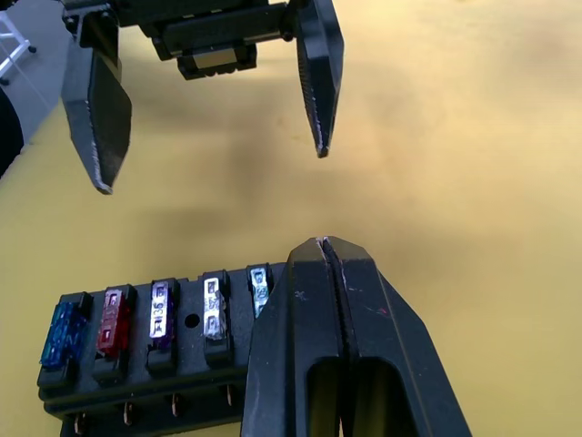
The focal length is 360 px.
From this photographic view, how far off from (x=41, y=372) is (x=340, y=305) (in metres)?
0.10

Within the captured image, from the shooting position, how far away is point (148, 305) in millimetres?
125

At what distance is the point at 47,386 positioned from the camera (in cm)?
10.6

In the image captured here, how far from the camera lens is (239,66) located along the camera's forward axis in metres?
0.17

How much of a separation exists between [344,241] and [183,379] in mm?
66

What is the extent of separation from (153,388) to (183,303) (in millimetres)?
27

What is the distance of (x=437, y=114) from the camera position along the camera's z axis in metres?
0.23

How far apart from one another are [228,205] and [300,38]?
0.278 feet

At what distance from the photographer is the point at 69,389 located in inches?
4.25

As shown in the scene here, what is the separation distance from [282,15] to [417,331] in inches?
5.42

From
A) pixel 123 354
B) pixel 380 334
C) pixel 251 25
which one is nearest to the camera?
pixel 380 334

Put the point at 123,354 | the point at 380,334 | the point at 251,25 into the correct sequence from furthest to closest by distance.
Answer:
1. the point at 251,25
2. the point at 123,354
3. the point at 380,334

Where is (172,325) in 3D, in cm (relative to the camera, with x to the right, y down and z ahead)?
(-3.7, 3.5, 11.5)

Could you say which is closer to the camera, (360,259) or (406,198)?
(360,259)

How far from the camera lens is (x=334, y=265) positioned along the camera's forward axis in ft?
0.26

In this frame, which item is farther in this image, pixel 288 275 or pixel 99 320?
pixel 99 320

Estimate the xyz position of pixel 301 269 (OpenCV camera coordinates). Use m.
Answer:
(0.003, 0.011, 0.075)

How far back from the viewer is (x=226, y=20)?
14.8cm

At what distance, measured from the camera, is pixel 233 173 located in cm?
19.6

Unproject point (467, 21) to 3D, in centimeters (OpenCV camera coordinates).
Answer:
(16.6, -18.0, 32.7)

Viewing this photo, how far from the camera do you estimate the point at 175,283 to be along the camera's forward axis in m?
0.13

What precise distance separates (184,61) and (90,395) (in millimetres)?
137

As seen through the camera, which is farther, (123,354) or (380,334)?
(123,354)
